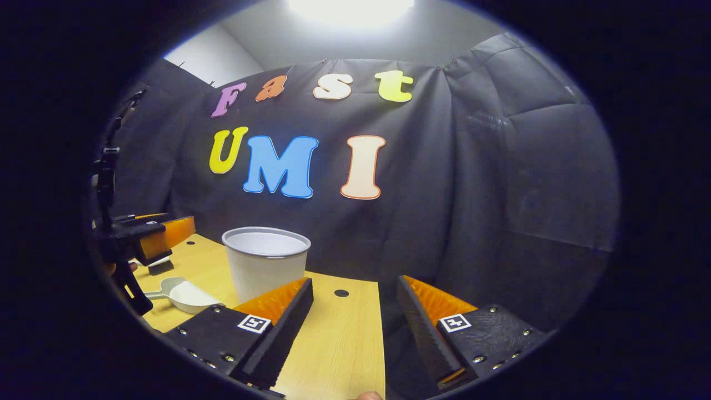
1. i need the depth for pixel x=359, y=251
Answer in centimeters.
74.6 cm
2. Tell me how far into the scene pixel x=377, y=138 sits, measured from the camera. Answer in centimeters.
73.7 cm
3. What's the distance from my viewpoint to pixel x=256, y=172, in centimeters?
77.0 cm
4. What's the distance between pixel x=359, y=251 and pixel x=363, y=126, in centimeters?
63.2 cm
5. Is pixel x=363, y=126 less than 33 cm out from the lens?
Nope
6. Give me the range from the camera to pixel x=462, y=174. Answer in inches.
24.3 in
